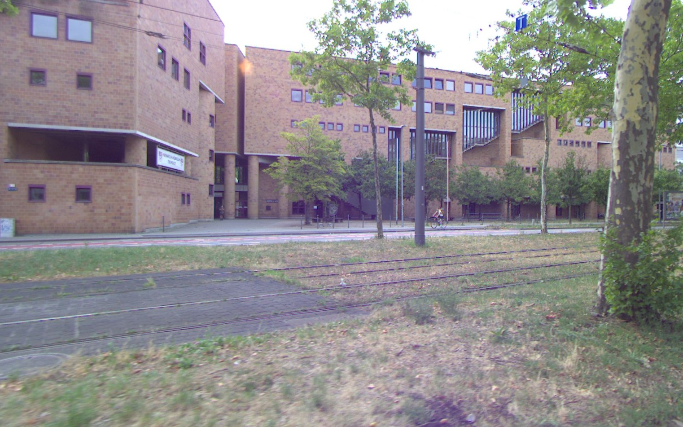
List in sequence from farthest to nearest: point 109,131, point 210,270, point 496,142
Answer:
1. point 496,142
2. point 109,131
3. point 210,270

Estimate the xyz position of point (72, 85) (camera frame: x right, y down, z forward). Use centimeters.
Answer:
(-1619, -741, 2710)

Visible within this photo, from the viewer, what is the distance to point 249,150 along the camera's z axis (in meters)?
54.8

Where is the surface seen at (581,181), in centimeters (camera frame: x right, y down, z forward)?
(2563, -328, 4620)

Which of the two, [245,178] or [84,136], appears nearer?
[84,136]

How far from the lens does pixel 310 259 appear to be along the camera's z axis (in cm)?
1209

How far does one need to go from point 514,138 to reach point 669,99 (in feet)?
119

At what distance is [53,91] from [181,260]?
2174cm

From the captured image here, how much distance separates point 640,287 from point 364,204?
173ft

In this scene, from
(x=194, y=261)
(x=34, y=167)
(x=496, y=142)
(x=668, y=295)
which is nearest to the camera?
(x=668, y=295)

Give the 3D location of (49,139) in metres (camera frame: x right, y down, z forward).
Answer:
(-19.52, -4.76, 30.13)

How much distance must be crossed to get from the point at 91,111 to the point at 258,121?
2838cm

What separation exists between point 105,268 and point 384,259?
6844 mm

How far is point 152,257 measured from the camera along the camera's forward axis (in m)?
11.6

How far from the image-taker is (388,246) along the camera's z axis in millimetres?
14925

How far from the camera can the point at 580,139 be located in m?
72.4

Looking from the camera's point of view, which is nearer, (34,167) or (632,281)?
(632,281)

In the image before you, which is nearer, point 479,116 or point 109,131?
point 109,131

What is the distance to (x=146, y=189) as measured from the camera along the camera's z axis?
1184 inches

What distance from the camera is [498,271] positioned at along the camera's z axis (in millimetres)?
9752

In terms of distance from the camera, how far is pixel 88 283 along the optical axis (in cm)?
829

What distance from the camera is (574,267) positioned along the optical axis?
10.4m

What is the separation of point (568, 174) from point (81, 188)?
41035 millimetres
